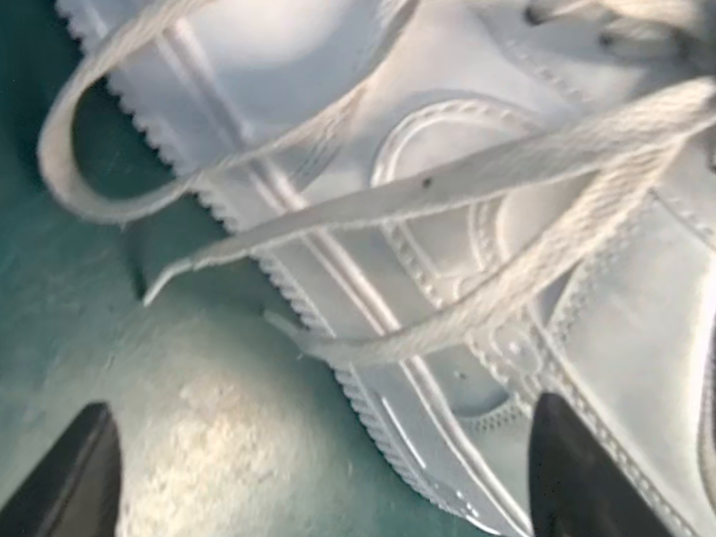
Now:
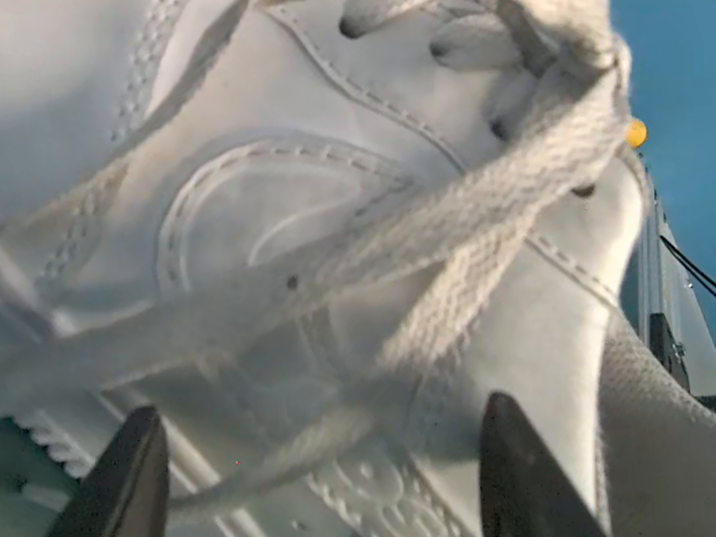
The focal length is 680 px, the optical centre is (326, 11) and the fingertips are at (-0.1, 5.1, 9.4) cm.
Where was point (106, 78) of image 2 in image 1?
[346, 37]
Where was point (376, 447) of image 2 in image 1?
[523, 331]
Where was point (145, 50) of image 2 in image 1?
[385, 11]
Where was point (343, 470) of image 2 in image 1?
[497, 343]
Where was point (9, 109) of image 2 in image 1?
[277, 57]
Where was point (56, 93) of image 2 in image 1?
[309, 47]
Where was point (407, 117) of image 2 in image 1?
[573, 93]
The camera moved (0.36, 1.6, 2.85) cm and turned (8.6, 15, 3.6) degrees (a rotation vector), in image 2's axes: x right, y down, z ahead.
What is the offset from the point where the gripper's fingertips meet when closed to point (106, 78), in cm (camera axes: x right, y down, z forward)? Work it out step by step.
Match in image 1: (346, 37)
Lens distortion: small
Without the rotation = (346, 37) rotated by (-8.6, -15, -3.6) degrees = (169, 148)
Shift in y = 148 - 78 = 70 px
Pixels from centre = 148 - 11 = 137 px
Depth = (focal length × move down - pixels from centre × move ahead) / shift = (680 × 1.6 - 137 × 2.85) / 70 = (1088 - 390.45) / 70 = 697.55 / 70 = 10.0 cm
Right of the camera = (x - centre x) × depth / focal length = (106 - 326) × 10.0 / 680 = -3.2 cm
Down from the camera = (y - centre y) × depth / focal length = (78 - 11) × 10.0 / 680 = 1.0 cm
Offset = (right, down, depth) - fingertips = (-3.2, 1.0, 10.0) - (-0.1, 5.1, 9.4) = (-3.1, -4.1, 0.6) cm
If I closed now, would that point be between the fingertips? no
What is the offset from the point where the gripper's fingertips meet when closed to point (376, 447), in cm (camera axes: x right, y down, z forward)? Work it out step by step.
Match in image 1: (523, 331)
Lens distortion: small
Without the rotation = (523, 331) rotated by (-8.6, -15, -3.6) degrees = (371, 439)
Shift in y = 439 - 447 = -8 px, too small to triangulate
Depth ≈ 9.4 cm
Right of the camera ≈ 0.7 cm
Down from the camera ≈ 5.6 cm
Offset = (right, down, depth) - fingertips = (0.7, 5.6, 9.4) - (-0.1, 5.1, 9.4) = (0.8, 0.5, 0.0) cm
If I closed now, would that point be between the fingertips? yes
